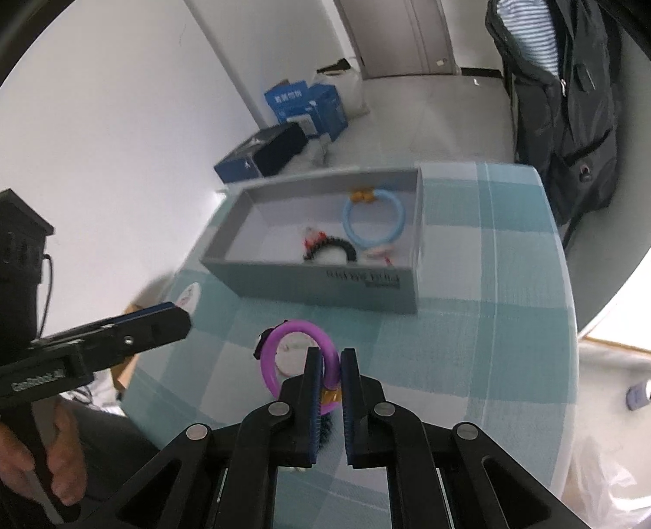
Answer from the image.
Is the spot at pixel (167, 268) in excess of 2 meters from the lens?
no

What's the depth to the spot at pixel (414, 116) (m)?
Maybe 1.271 meters.

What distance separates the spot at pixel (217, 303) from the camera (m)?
Looks like 0.273 meters.

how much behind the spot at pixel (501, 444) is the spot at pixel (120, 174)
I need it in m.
Around 0.609 meters deeper.

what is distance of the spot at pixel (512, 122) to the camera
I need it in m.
The depth is 0.984 meters.

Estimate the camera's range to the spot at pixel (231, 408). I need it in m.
The camera is 0.195 meters from the spot at pixel (231, 408).

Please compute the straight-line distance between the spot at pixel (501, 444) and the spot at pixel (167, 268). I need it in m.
The distance is about 1.133 meters.

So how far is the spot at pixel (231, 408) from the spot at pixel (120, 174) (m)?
The distance is about 0.958 meters.

